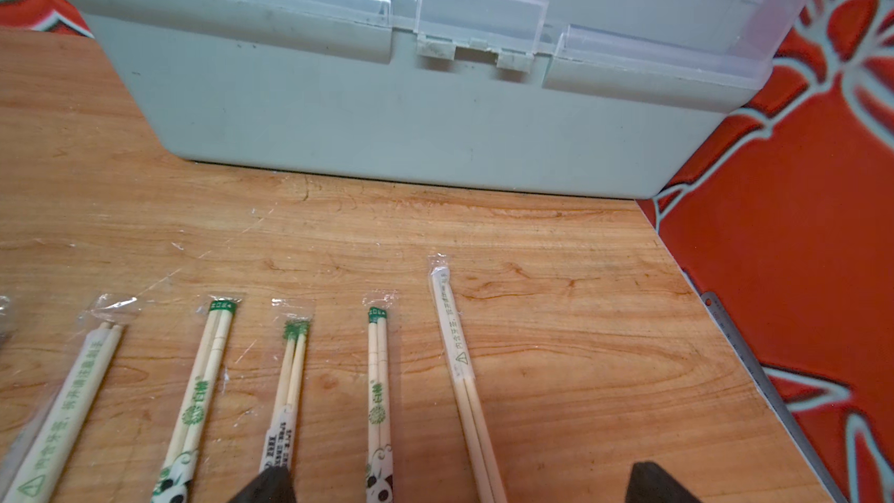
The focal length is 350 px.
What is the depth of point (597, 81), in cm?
22.1
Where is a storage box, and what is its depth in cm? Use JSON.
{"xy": [515, 81], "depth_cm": 21.8}
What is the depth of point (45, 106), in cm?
26.5
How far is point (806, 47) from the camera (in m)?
0.258
